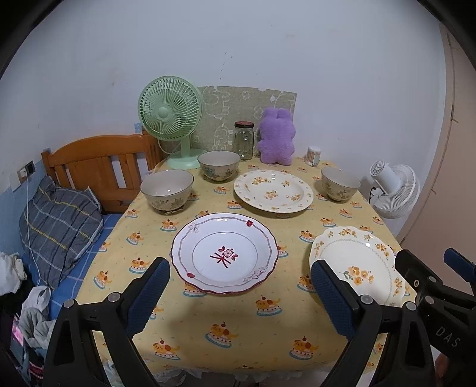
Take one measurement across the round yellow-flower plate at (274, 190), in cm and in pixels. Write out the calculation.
Real size ≈ 20.5 cm
Edge pixels: (233, 184), (313, 198)
Size in pixels = √((313 - 233)² + (198 - 184)²) = 81 px
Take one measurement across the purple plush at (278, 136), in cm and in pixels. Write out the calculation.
Real size ≈ 12.9 cm
Edge pixels: (259, 135), (294, 137)
Size in pixels = √((294 - 259)² + (137 - 135)²) = 35 px
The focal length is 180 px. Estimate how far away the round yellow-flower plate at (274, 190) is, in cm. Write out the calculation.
Distance = focal length × real size / size in pixels = 180 × 20.5 / 81 = 45.6 cm
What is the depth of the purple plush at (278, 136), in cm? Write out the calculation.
Distance = focal length × real size / size in pixels = 180 × 12.9 / 35 = 66.3 cm
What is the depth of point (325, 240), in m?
0.323
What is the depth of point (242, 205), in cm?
44.6
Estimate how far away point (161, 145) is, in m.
0.727
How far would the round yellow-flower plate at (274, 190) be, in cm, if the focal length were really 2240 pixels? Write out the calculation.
Distance = focal length × real size / size in pixels = 2240 × 20.5 / 81 = 566.9 cm
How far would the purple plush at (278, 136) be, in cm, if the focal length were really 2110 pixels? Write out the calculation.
Distance = focal length × real size / size in pixels = 2110 × 12.9 / 35 = 777.7 cm
